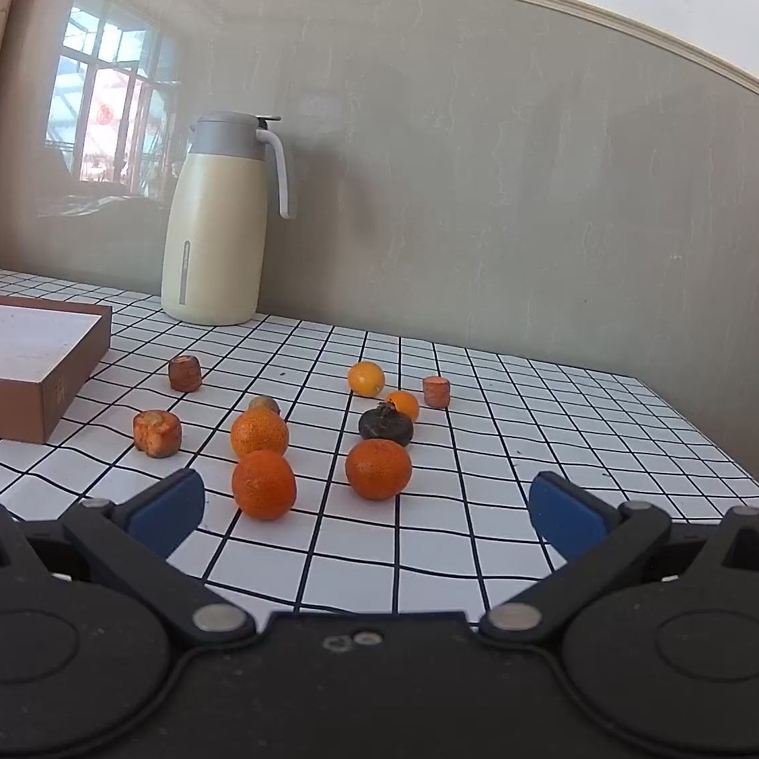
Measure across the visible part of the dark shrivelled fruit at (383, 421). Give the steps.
Actual size: about 4.2 cm
Opposite edges: (360, 417), (413, 427)
Apparent size = sqrt((413 - 360)^2 + (427 - 417)^2) = 54 px
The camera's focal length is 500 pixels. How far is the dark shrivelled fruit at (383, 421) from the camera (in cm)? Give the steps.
Depth = focal length * actual size / apparent size = 500 * 4.2 / 54 = 38.9 cm
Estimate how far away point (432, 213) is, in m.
0.69
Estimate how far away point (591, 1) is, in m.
0.59
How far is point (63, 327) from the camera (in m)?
0.46
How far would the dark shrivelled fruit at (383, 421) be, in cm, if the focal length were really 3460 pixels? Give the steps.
Depth = focal length * actual size / apparent size = 3460 * 4.2 / 54 = 269.1 cm
